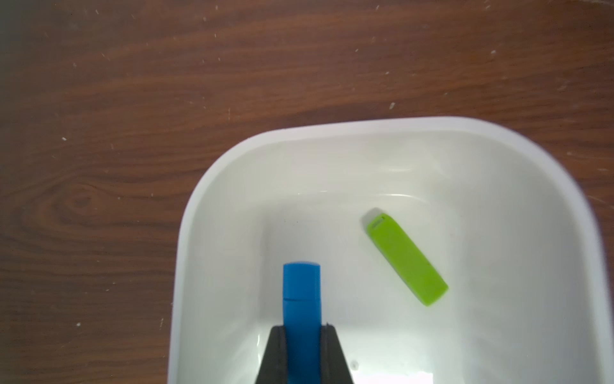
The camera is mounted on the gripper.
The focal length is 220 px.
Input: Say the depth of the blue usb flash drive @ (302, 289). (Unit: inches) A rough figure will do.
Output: Approximately 4 in
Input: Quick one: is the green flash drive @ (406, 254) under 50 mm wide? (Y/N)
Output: Y
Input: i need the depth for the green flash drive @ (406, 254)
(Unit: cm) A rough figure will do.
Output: Approximately 14 cm
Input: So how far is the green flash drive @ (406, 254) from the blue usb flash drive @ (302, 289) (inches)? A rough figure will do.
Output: Approximately 3 in
